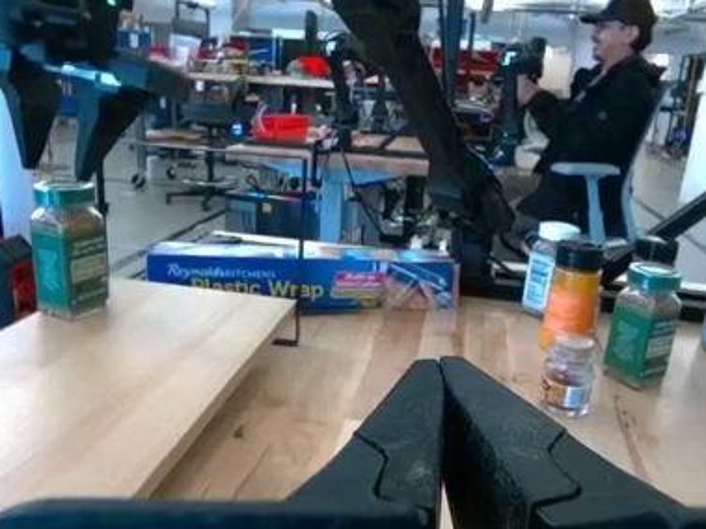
### Would moving the green-capped jar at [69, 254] a bit to the right, as the camera sees it, bring it sideways closer to the orange-filled bottle at [570, 310]?
yes

### For someone facing the camera, would it be right to tell them the green-capped jar is on their left compared to the orange-filled bottle at [570, 310]?
no

